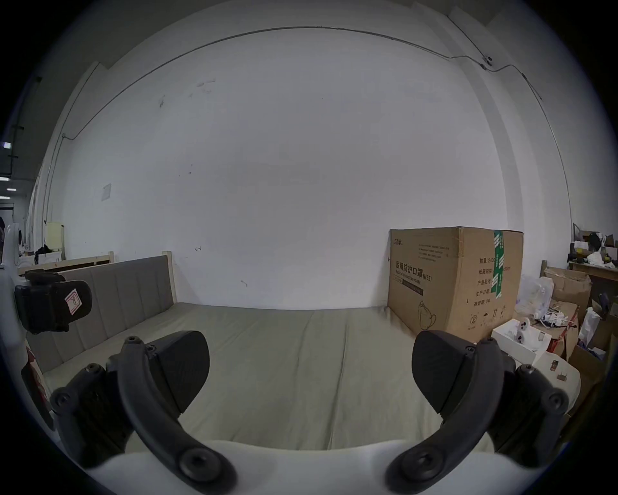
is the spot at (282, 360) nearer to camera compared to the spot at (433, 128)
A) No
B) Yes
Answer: B
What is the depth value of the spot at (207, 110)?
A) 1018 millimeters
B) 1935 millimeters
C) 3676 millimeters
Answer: A
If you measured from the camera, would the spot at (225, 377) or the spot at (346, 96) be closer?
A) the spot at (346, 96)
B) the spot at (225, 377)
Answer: B
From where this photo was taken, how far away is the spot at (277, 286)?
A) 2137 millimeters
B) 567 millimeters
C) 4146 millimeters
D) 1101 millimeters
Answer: D
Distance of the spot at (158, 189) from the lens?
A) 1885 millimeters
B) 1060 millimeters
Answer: B
